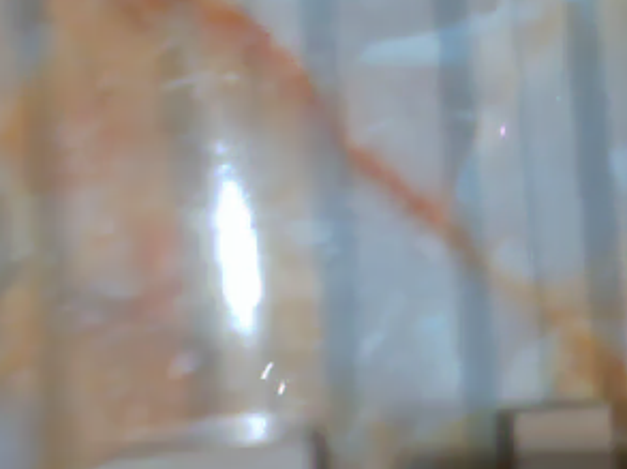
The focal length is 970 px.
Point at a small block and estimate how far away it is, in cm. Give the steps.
Pixel: (561, 435)
Edge pixels: (515, 456), (615, 451)
Size in the image = √((615 − 515)² + (456 − 451)²) = 100 px
True size ≈ 3.1 cm
Depth = focal length × true size / size in the image = 970 × 3.1 / 100 = 30.1 cm
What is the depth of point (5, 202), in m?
0.31
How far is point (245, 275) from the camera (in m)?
0.32
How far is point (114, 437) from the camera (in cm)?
30.9
